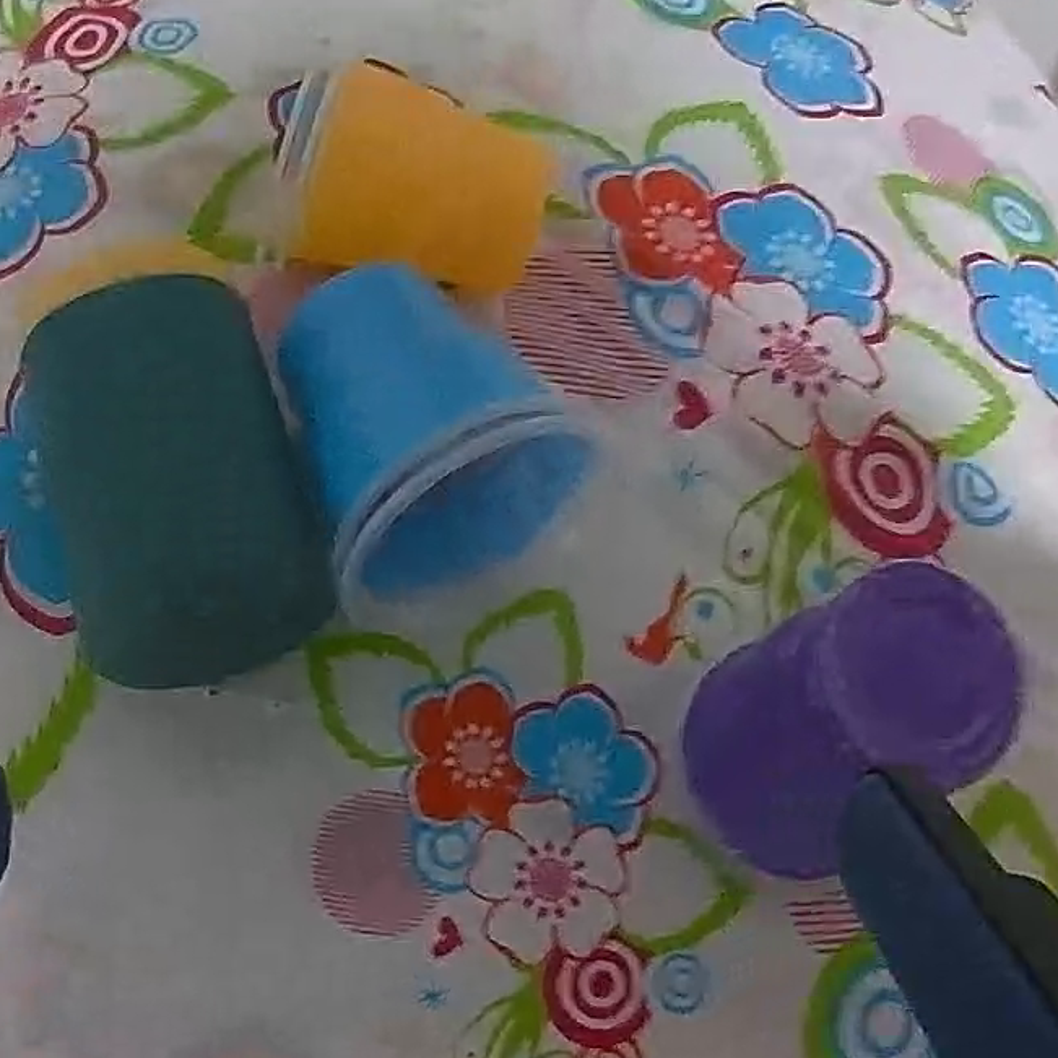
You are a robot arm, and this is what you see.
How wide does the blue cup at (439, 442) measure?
6 centimeters

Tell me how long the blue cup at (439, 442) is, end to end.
9 centimeters

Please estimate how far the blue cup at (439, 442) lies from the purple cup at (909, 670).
11 centimeters

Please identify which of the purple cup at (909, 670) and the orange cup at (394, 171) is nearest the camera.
The purple cup

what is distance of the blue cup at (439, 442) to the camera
22 centimeters

